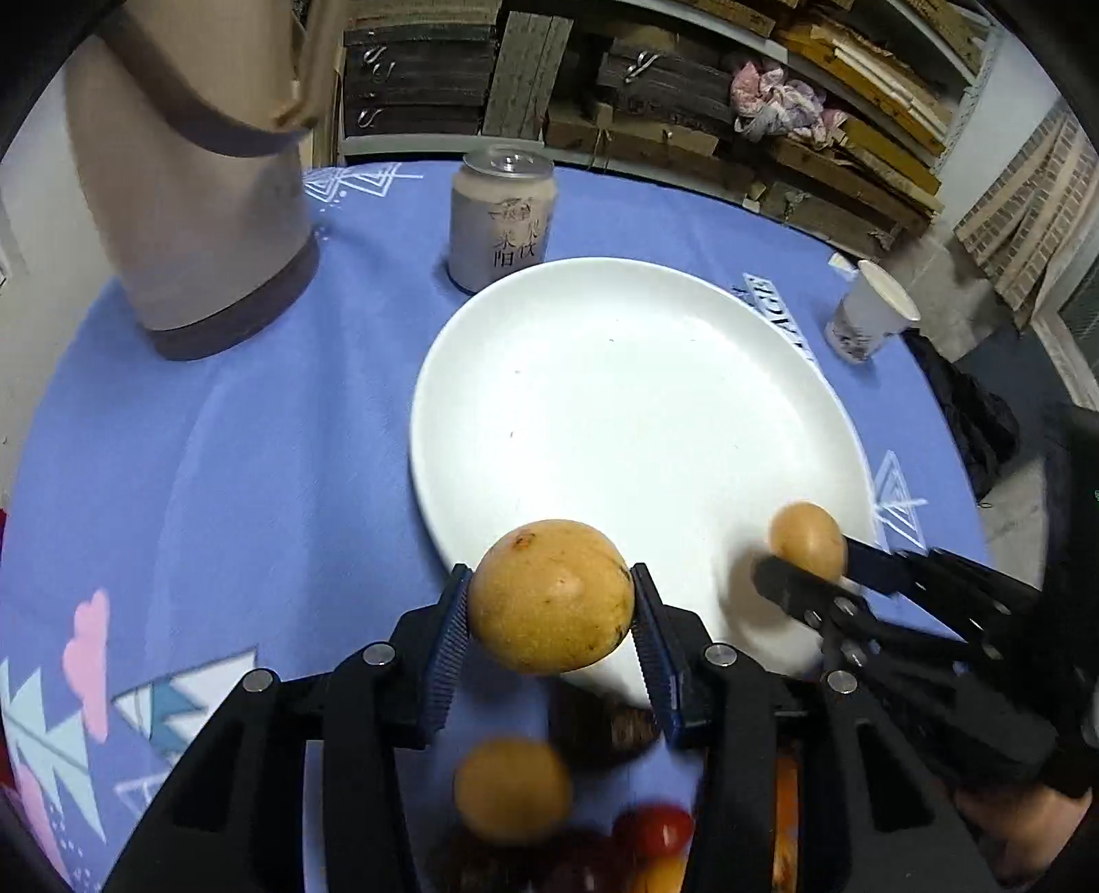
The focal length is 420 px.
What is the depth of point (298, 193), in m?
0.200
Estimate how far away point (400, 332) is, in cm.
23.4
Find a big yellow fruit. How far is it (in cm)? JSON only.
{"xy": [551, 593], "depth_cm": 9.5}
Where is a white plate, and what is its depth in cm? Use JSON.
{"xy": [624, 398], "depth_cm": 23.3}
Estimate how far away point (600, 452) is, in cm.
21.4
